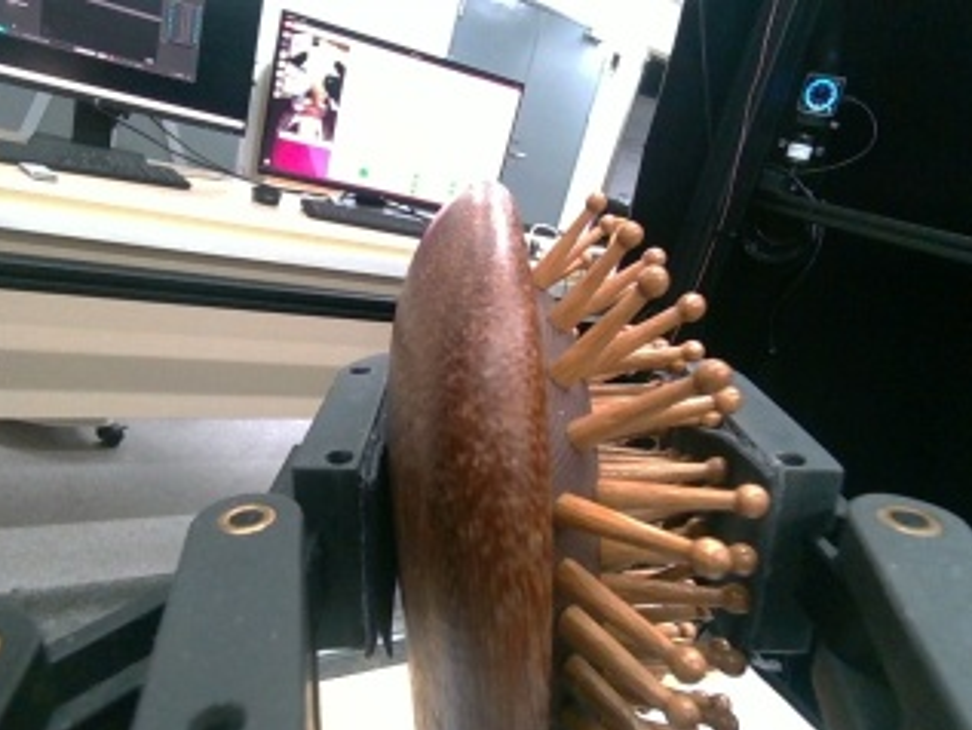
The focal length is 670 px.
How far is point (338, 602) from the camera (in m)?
0.08
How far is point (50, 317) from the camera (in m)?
1.15
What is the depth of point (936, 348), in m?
1.14
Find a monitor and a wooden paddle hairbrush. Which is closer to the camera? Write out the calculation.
Monitor: at (387, 118), depth ≈ 159.3 cm
Wooden paddle hairbrush: at (568, 572), depth ≈ 8.4 cm
Compare the depths: 8.4 < 159.3
Closer: wooden paddle hairbrush
